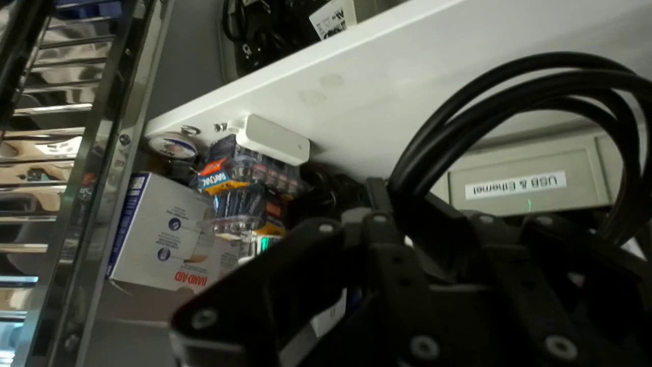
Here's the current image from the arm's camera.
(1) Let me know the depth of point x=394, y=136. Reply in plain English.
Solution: Along the camera's viewing axis, point x=394, y=136 is 34.5 cm out.
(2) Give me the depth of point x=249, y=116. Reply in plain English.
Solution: Point x=249, y=116 has a depth from the camera of 32.0 cm.
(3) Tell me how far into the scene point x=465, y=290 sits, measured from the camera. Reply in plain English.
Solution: The estimated depth of point x=465, y=290 from the camera is 9.5 cm.
